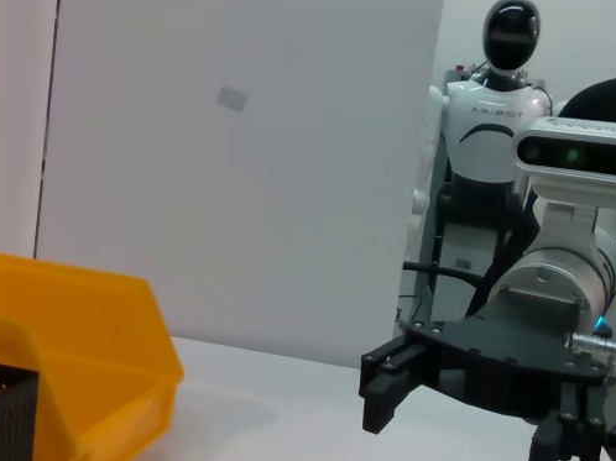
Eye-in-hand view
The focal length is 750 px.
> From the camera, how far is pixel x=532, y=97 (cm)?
Around 220.9 cm.
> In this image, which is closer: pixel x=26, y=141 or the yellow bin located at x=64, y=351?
The yellow bin located at x=64, y=351 sits closer.
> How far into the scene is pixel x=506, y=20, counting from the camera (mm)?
Roughly 2060 mm from the viewpoint.
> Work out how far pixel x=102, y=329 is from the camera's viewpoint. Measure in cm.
Somewhere near 50.1 cm.
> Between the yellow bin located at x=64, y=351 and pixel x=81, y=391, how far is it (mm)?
Just about 29 mm.
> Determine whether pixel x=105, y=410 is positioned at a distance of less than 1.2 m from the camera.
yes
